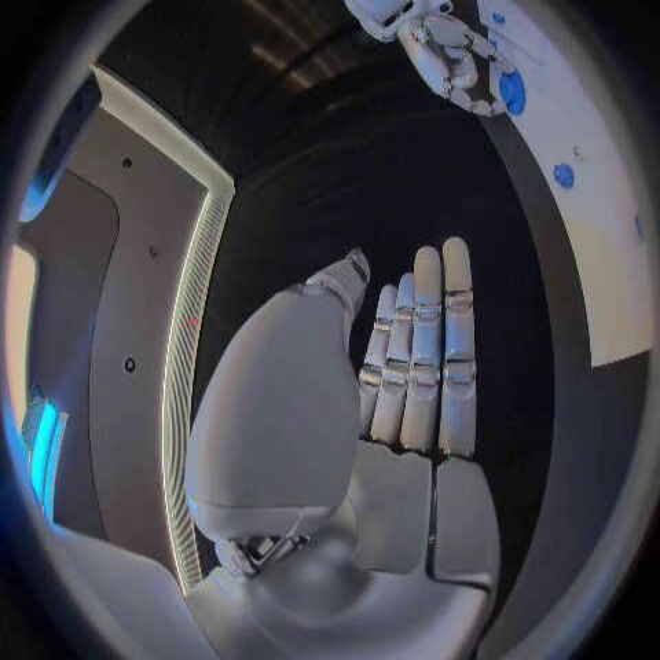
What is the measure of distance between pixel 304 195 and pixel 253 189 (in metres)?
0.650

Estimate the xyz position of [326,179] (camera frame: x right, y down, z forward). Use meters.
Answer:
(-0.025, -0.630, 0.854)

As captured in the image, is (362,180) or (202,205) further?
(202,205)

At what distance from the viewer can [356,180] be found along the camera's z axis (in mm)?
755

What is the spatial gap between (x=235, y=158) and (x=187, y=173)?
0.450m

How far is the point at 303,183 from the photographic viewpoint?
937 millimetres

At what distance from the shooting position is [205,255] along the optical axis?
119.4 cm

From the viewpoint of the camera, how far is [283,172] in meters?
1.072

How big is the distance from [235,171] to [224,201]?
31.8 centimetres

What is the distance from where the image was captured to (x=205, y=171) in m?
1.173

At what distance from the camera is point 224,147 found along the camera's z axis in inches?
46.41

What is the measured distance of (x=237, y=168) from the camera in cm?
138.0

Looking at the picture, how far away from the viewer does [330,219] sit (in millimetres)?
777

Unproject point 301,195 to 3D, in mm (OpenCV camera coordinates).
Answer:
(-162, -589, 914)

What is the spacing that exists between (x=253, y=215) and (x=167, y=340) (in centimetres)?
89.9

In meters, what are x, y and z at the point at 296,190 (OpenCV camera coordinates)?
(-0.202, -0.645, 0.950)

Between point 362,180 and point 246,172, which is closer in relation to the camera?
point 362,180

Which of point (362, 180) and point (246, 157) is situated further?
point (246, 157)

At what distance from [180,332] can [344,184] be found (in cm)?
122.2

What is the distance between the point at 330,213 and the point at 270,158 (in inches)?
38.65

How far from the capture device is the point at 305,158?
3.250 ft
